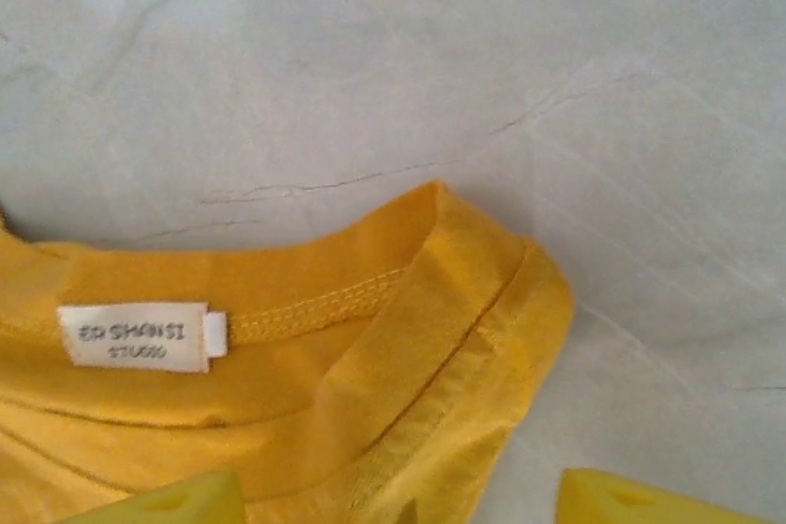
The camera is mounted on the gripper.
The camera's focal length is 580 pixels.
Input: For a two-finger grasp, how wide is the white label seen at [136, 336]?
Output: About 1.7 centimeters across.
